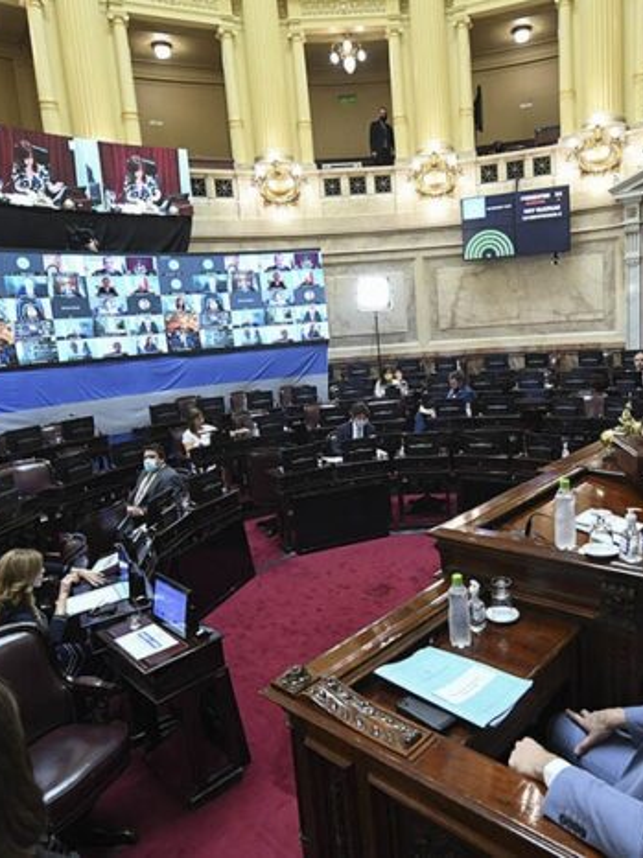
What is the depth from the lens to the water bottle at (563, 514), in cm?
277.0
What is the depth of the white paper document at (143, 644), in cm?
308.8
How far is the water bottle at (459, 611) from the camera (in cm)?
235.0
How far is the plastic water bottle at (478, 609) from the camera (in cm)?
248.2
